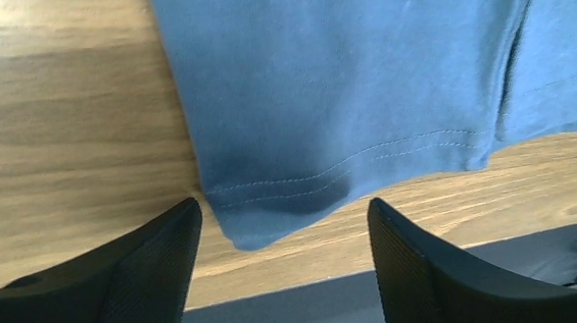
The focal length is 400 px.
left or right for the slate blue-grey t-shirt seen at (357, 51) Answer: right
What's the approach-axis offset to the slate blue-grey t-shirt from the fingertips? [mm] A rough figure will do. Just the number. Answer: 31
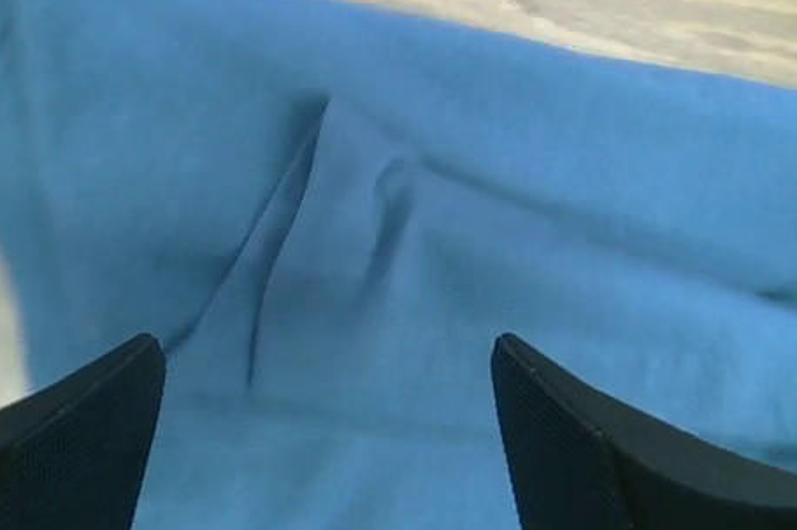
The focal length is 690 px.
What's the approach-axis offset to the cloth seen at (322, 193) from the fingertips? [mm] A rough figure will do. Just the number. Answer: 67
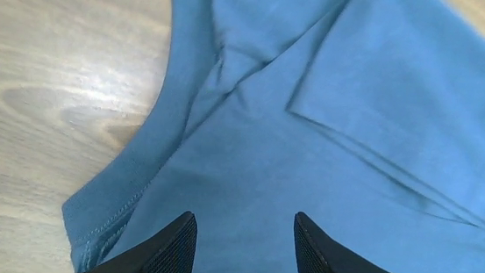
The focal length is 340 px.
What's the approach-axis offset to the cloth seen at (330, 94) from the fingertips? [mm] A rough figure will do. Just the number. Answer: 78
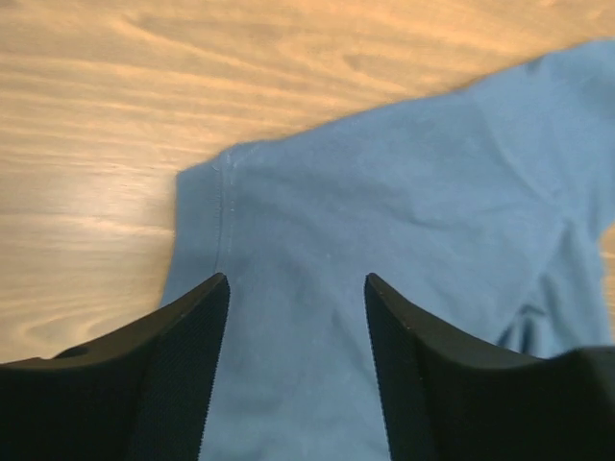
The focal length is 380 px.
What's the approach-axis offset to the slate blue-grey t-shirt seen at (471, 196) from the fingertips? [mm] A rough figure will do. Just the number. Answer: 108
